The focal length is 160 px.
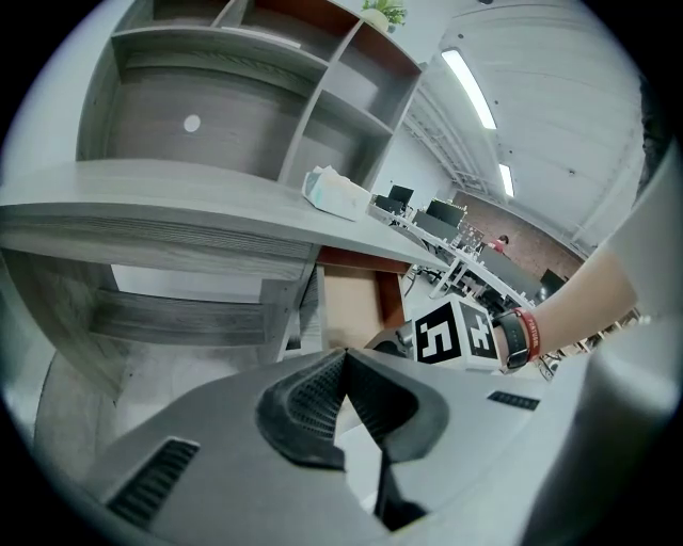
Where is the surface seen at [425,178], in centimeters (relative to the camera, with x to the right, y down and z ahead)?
(218.3, -244.9, 362.8)

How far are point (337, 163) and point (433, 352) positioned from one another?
1.904 ft

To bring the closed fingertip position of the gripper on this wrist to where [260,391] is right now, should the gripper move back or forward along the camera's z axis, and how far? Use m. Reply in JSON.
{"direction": "back", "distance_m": 0.056}

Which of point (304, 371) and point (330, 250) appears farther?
point (330, 250)

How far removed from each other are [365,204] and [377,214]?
3.577 m

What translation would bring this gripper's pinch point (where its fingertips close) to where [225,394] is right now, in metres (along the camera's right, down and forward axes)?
(-0.056, -0.002, -0.062)

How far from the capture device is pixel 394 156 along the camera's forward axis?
302.5 cm

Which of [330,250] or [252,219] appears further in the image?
[330,250]

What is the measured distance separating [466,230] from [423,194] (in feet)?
8.488

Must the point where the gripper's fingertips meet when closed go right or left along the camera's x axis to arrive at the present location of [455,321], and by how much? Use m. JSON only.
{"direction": "right", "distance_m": 0.089}

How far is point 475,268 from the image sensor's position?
164.8 cm

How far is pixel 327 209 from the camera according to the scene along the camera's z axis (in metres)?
0.231

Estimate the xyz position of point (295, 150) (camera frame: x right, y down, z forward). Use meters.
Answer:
(-0.115, -0.293, 0.329)

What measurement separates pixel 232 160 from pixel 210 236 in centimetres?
41.0

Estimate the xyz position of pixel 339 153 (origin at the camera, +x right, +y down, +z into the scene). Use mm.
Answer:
(-8, -398, 469)

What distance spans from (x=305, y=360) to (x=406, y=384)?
0.057 meters

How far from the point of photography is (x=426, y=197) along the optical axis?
4.002 m

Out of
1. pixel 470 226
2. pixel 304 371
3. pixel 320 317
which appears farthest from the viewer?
pixel 470 226

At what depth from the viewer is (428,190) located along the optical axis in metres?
3.879

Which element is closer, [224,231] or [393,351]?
[224,231]

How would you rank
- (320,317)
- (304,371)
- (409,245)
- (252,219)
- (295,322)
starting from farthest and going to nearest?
(409,245) → (295,322) → (320,317) → (252,219) → (304,371)

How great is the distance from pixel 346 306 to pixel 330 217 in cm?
16.3

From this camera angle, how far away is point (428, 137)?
2.661 m

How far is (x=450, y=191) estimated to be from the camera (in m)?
4.214

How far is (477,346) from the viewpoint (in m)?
0.107

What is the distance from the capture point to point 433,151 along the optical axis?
2.978 meters

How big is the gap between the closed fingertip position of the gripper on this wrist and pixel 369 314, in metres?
0.218
